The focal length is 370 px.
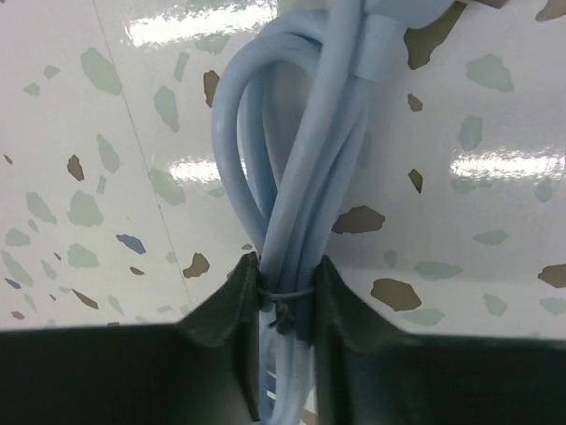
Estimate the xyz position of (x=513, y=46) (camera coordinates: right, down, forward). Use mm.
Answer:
(65, -47, 101)

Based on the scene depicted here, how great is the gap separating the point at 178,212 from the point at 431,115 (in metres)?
0.11

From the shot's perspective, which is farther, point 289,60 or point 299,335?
point 299,335

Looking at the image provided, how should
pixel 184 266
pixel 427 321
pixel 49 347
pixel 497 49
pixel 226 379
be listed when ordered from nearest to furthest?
pixel 49 347 → pixel 226 379 → pixel 497 49 → pixel 427 321 → pixel 184 266

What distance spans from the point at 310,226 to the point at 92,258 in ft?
0.45

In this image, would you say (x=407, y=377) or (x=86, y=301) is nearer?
(x=407, y=377)

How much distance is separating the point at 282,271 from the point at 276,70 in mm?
67

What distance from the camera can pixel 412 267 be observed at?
0.474 ft

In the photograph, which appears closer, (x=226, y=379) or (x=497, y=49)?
(x=226, y=379)

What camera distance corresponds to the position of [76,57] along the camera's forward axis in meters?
0.14

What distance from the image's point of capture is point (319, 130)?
0.10 m

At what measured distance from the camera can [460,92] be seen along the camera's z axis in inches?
4.34

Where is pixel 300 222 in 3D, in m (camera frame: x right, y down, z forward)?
(0.006, 0.003, 0.115)

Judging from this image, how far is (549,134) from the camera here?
109mm

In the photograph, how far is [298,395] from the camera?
14.0cm

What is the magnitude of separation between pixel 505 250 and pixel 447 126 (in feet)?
0.17

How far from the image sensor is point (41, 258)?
21.0cm

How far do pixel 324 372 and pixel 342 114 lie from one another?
70mm

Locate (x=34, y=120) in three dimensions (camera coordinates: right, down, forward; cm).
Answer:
(-10.8, -4.0, 16.2)

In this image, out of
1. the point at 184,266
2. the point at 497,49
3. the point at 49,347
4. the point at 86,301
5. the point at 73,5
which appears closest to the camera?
the point at 49,347

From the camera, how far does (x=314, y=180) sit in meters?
0.11

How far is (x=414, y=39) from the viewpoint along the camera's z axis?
0.352 ft

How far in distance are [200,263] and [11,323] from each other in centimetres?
17.8
